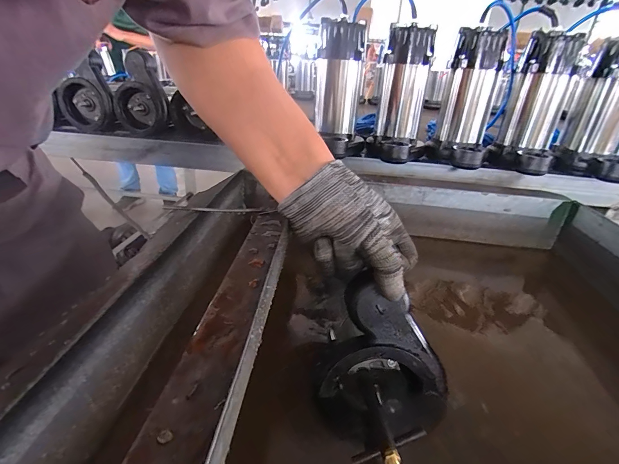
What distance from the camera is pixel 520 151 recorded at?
2.060 feet

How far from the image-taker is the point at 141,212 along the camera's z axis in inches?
88.62

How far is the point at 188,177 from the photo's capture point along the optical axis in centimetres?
203.6

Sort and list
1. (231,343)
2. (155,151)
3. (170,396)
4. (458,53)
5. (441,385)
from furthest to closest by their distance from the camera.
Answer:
(155,151) > (458,53) > (441,385) > (231,343) > (170,396)

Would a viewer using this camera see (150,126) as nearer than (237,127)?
No

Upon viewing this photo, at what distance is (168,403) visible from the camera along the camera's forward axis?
175mm

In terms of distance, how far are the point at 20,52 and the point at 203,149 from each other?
50.9 centimetres

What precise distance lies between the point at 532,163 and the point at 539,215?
0.109 meters

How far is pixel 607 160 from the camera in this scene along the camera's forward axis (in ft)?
1.965

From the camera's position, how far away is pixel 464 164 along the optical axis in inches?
23.78

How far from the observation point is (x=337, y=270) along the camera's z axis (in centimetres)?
30.4

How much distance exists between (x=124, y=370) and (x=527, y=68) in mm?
785

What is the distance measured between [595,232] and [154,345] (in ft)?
1.993

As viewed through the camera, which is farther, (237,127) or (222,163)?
(222,163)

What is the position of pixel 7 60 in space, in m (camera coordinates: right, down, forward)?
(-0.188, -0.107, 0.200)

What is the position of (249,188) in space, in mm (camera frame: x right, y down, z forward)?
(-107, -77, 571)

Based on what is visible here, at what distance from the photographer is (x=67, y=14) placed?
206 millimetres

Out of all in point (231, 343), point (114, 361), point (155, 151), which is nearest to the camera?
point (231, 343)

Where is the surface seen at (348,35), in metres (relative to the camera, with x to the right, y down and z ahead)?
(0.070, -0.356, 0.582)

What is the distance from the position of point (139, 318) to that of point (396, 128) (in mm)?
581

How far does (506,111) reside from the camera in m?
0.672

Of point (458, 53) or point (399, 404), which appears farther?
point (458, 53)

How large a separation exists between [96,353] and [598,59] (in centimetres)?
88.6
